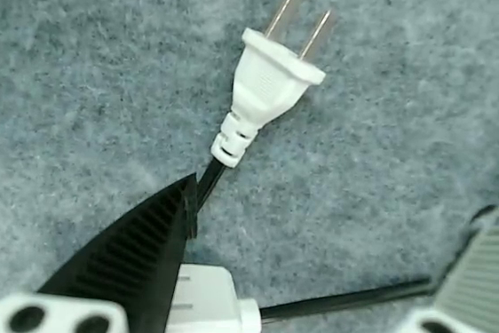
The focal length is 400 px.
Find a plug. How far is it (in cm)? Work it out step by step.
Pixel: (273, 75)
Edges: (242, 53), (293, 105)
Apparent size = sqrt((293 - 242)**2 + (105 - 53)**2) = 73 px
True size ~ 2.1 cm
Distance from the camera = focal length * true size / apparent size = 400 * 2.1 / 73 = 11.5 cm
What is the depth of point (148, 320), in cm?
8.5
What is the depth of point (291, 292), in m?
0.14
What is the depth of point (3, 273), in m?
0.14
